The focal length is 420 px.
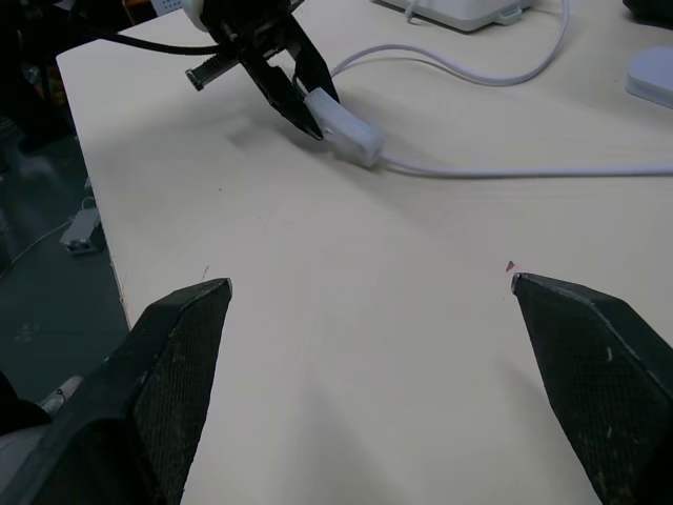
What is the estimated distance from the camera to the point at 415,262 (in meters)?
0.215

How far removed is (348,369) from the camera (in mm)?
180

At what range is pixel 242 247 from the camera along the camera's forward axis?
24.7 cm

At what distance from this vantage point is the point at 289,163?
0.296 metres

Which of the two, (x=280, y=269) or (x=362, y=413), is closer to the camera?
(x=362, y=413)

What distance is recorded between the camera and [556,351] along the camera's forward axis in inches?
3.25

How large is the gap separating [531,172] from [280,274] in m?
0.159

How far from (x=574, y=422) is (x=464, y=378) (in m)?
0.095

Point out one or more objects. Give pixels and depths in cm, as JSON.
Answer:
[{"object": "switch", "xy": [352, 135], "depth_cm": 26.2}]

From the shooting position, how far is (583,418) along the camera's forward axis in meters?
0.073

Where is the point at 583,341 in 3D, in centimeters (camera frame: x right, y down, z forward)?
(4.5, 1.6, 7.4)

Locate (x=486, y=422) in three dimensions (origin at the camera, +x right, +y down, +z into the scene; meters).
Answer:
(0.058, 0.064, 0.155)

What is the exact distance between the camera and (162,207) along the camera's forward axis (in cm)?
29.0

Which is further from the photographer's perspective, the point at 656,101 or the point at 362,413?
the point at 656,101

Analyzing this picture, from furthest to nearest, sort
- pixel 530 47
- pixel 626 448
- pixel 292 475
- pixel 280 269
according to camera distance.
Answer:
1. pixel 530 47
2. pixel 280 269
3. pixel 292 475
4. pixel 626 448

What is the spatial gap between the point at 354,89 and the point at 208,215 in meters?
0.167

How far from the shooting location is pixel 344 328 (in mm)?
196

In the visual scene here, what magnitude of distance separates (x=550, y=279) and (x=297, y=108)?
0.723 feet
